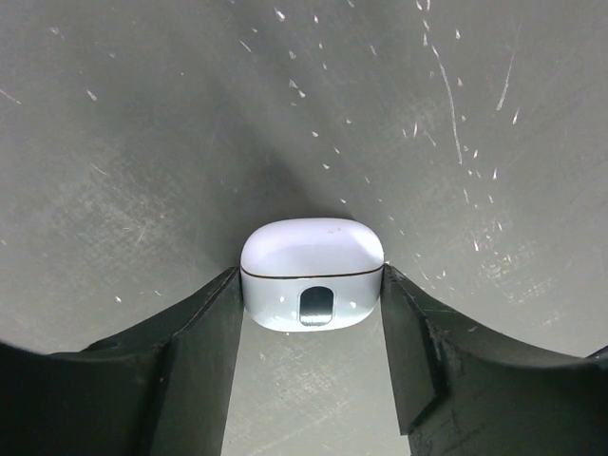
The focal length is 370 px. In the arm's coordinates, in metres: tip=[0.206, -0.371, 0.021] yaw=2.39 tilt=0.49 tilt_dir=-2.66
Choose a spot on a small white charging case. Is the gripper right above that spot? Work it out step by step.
Small white charging case: pixel (311, 271)
Going straight down, the gripper lands at: (311, 276)
Error right in the image ≈ -0.003 m
Error up in the image ≈ 0.012 m
Image right, in the arm's axes = (cos(yaw), sin(yaw)) = (cos(2.39), sin(2.39)) = (-0.731, 0.683)
Image up, in the arm's axes = (-sin(yaw), cos(yaw)) = (-0.683, -0.731)
Move = error right × image right + error up × image up = -0.003 × (-0.731, 0.683) + 0.012 × (-0.683, -0.731) = (-0.006, -0.011) m
Goal = tip + move = (0.206, -0.371) + (-0.006, -0.011) = (0.200, -0.382) m
Length of the move = √((-0.006)² + (-0.011)²) = 0.013 m
Lined up (within 0.02 m)? 0.013 < 0.02, so yes
